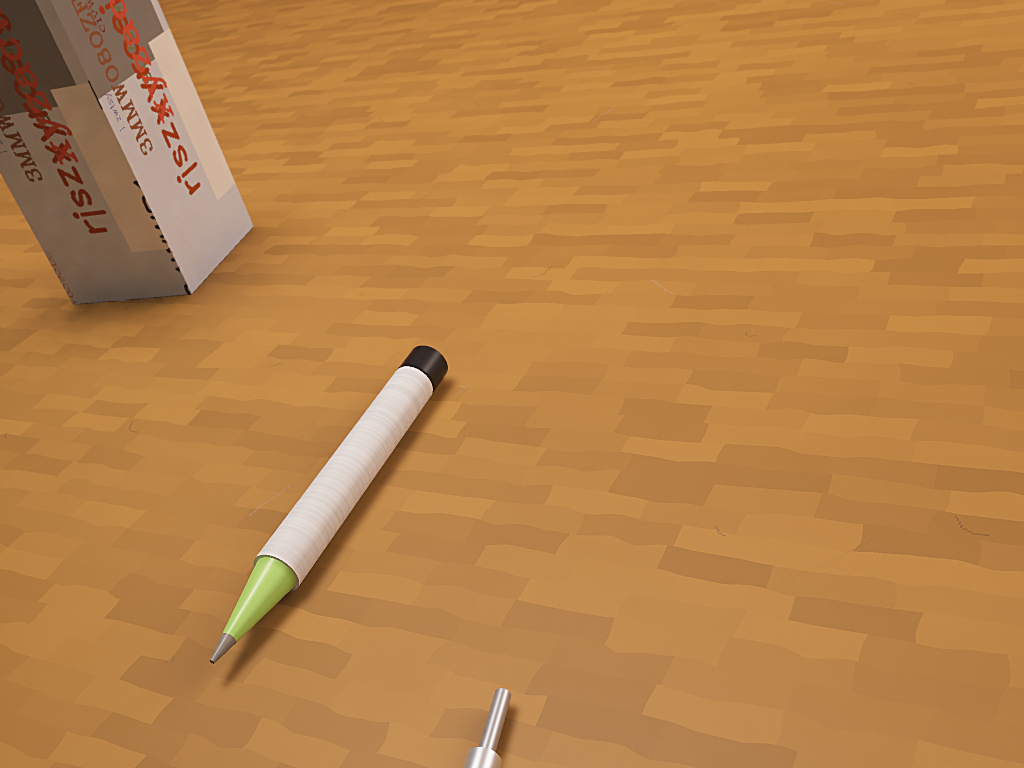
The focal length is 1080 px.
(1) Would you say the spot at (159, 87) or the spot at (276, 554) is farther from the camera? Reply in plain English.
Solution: Looking at the spot at (159, 87) and the spot at (276, 554), the one further back is the spot at (159, 87).
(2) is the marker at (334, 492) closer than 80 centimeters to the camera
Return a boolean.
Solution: True
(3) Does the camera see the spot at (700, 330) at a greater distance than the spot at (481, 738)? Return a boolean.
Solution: True
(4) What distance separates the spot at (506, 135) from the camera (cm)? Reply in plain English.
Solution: The spot at (506, 135) lies at roughly 55.4 centimeters from the camera.
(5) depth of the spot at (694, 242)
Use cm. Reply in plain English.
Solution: The camera sees the spot at (694, 242) at a depth of 41.4 centimeters.
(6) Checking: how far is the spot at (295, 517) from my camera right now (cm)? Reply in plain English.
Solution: Looking through the camera, the spot at (295, 517) is about 31.0 centimeters away.
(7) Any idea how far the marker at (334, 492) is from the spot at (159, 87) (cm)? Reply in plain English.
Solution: Between the marker at (334, 492) and the spot at (159, 87), the distance is 24.6 centimeters.
